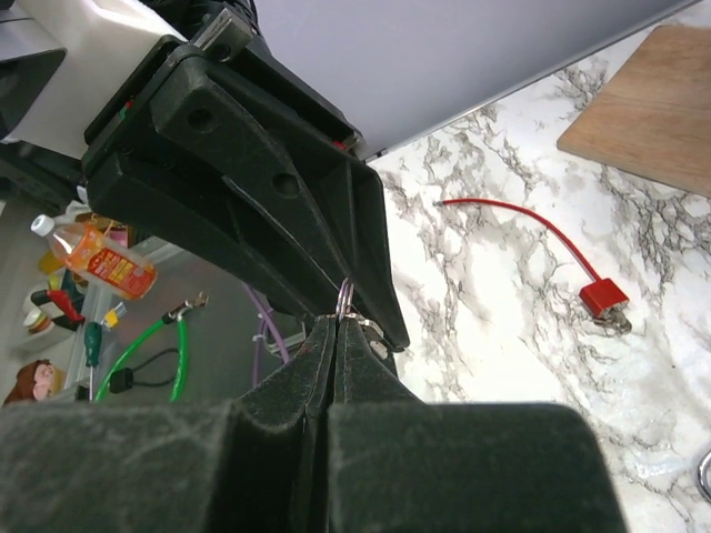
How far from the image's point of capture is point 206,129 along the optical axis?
0.424 feet

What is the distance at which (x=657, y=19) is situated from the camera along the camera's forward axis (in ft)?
1.974

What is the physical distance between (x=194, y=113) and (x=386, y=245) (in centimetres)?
9.5

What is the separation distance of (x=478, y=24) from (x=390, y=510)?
27.74 inches

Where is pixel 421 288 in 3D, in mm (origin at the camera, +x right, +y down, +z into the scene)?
(80, 24, 552)

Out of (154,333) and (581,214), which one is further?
(154,333)

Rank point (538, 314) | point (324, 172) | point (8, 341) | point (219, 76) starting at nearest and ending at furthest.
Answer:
point (219, 76) < point (324, 172) < point (538, 314) < point (8, 341)

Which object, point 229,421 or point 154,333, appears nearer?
point 229,421

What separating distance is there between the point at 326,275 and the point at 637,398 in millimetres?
370

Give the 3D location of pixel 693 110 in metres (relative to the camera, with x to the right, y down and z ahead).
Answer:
(0.382, -0.180, 0.491)

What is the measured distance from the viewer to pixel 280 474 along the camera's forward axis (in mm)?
51

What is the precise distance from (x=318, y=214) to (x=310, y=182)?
1.16 inches

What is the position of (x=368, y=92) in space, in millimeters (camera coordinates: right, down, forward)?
(15, -271, 669)

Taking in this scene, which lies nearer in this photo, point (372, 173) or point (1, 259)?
point (372, 173)

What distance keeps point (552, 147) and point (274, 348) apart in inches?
18.06

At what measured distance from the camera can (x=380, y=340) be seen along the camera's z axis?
0.165 meters

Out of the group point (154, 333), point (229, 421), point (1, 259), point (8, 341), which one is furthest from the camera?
point (1, 259)

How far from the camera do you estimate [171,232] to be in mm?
153

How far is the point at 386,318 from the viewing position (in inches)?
6.63

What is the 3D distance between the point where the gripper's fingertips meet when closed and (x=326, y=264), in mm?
25

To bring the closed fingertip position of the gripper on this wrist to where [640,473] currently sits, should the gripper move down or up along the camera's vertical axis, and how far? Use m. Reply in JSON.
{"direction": "down", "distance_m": 0.154}

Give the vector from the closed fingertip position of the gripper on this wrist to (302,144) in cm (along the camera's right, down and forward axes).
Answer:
(-1.5, -6.6, 1.4)

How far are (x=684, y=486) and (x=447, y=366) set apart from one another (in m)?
0.225

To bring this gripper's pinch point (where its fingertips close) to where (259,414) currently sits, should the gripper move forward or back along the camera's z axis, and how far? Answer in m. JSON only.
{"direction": "back", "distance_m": 0.079}

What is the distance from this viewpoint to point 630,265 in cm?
45.2

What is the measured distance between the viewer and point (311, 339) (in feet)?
0.390

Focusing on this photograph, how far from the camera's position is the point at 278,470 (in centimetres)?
5.0
